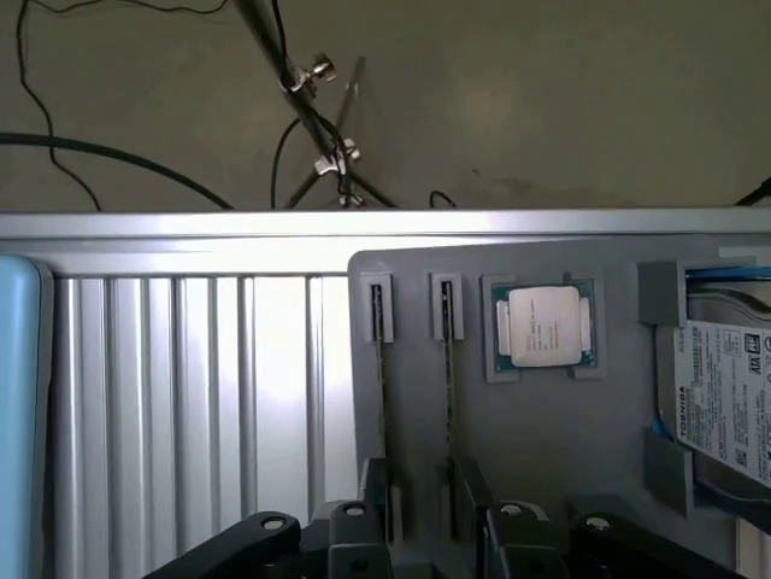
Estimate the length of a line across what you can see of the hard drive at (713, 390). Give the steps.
Real span ≈ 9.6 cm
Endpoints: (713, 280), (713, 491)
Apparent span = 491 - 280 = 211 px
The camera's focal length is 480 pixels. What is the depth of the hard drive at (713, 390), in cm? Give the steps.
Distance = focal length * real span / apparent span = 480 * 9.6 / 211 = 21.8 cm
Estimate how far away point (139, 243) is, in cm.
27.8
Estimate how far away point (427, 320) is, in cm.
26.4
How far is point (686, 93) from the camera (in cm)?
112.0
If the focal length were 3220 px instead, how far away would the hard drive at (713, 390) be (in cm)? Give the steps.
Distance = focal length * real span / apparent span = 3220 * 9.6 / 211 = 146.5 cm
